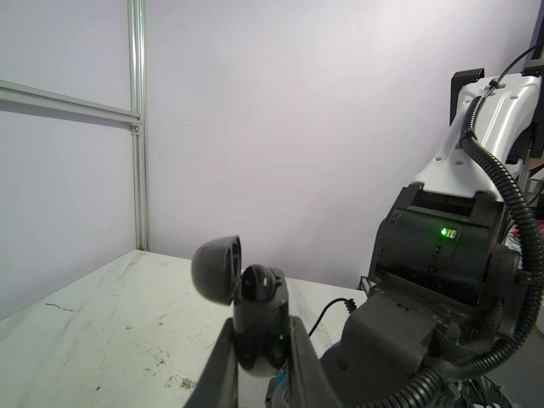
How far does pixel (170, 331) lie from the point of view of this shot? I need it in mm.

Roughly 427 mm.

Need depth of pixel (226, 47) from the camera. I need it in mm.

634 mm.

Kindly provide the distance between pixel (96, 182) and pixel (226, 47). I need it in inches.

They're about 19.4 in apart.

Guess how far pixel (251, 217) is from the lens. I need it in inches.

I'd estimate 28.4 in.

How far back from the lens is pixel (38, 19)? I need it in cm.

About 42.5 cm from the camera.

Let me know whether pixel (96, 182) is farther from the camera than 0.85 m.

no

